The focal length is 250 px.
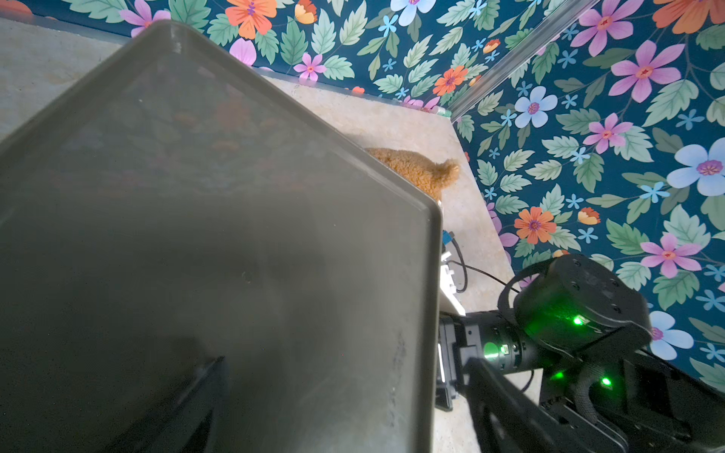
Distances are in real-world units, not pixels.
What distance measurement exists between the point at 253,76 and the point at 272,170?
0.171 ft

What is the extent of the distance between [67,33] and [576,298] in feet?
1.88

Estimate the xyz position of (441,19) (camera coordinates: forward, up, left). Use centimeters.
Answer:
(48.7, 37.8, -17.6)

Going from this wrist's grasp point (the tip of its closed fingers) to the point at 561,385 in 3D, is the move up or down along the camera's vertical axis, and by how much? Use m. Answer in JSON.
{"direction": "down", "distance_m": 0.069}

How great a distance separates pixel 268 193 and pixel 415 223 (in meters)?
0.10

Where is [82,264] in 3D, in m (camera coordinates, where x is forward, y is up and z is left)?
(0.086, -0.011, 0.092)

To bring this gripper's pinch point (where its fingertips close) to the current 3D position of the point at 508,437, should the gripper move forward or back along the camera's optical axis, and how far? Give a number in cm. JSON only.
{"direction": "back", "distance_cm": 1.8}

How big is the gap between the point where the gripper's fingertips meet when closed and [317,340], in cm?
3.0

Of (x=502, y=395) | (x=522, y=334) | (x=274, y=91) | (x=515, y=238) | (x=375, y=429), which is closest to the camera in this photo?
(x=502, y=395)

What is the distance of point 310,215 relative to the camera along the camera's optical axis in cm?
13.9

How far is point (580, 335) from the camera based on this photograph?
0.18 metres

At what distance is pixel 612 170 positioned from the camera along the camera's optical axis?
0.52 metres

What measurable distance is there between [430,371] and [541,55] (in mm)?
754

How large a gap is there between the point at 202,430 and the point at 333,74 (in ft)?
1.86

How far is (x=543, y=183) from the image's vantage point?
0.62m

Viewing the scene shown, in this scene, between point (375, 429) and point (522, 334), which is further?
point (522, 334)

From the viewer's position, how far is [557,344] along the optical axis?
19.8 centimetres

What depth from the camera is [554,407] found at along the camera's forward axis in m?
0.20

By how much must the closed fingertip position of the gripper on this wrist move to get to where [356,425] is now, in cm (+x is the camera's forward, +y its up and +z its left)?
(2.2, -3.6, -0.2)

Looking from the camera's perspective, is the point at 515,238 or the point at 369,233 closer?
the point at 369,233

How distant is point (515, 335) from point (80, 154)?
29.7 centimetres

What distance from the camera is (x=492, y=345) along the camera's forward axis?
0.21 metres

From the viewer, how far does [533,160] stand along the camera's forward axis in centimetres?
62.6

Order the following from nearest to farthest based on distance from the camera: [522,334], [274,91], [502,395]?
[502,395], [274,91], [522,334]

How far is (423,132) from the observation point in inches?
25.07

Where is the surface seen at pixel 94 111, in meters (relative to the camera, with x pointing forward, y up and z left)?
(0.101, 0.044, 0.103)
